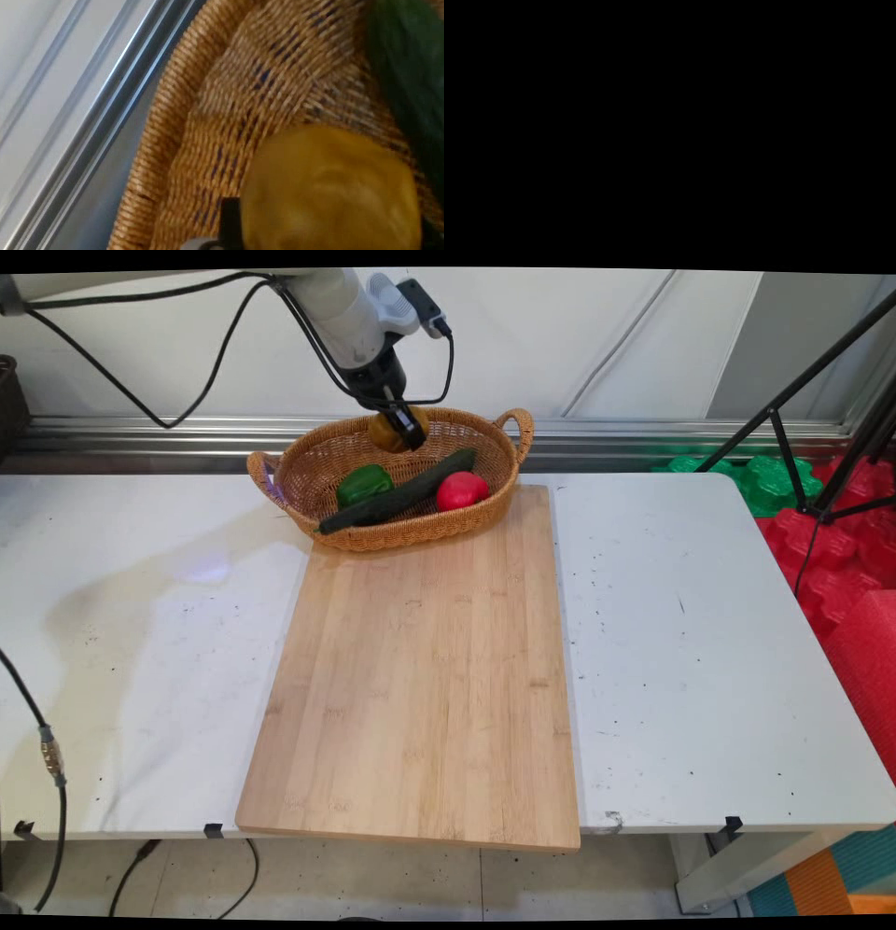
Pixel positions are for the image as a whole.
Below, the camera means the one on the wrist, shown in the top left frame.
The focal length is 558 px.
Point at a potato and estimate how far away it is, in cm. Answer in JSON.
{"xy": [330, 216], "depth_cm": 13.6}
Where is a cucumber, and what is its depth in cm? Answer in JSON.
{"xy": [441, 102], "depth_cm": 24.1}
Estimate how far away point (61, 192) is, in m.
0.385
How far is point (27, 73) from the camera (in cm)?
40.2
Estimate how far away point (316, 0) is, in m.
0.267
